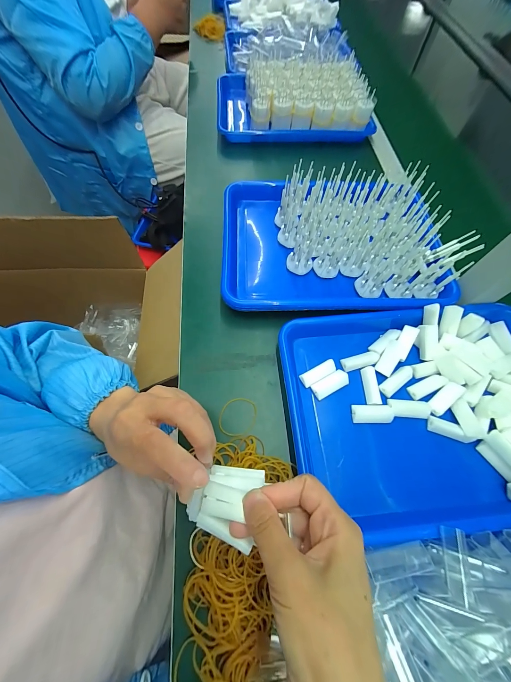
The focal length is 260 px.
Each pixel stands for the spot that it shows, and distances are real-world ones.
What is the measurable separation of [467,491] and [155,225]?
33.60 inches

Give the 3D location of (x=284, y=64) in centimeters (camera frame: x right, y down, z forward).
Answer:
(6.4, -61.6, 58.5)

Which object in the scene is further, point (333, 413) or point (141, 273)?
point (141, 273)

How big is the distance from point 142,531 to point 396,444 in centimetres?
29.3

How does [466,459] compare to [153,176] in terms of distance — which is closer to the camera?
[466,459]

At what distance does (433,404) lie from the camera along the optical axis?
0.319 meters

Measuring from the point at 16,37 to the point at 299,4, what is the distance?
0.752 metres

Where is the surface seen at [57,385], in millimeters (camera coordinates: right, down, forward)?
(-197, 44, 261)

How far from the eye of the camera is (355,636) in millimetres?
126

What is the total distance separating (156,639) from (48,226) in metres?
0.682

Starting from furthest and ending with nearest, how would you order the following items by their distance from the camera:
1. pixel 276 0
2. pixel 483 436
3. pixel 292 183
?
pixel 276 0, pixel 292 183, pixel 483 436

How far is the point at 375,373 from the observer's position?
33.7 cm

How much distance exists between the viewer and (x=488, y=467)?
0.985 feet

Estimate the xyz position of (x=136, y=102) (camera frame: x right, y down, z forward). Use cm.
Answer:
(-35.6, -71.5, 78.6)

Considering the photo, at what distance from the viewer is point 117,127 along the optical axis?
784 mm

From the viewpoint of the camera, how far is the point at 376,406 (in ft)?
1.040

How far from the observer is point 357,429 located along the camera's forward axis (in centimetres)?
31.3

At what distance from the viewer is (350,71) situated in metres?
0.564

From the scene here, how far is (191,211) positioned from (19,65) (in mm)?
596

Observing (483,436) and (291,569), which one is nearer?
(291,569)

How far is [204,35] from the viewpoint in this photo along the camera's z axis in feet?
2.611

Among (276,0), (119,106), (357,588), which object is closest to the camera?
(357,588)

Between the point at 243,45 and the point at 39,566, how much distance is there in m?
1.093
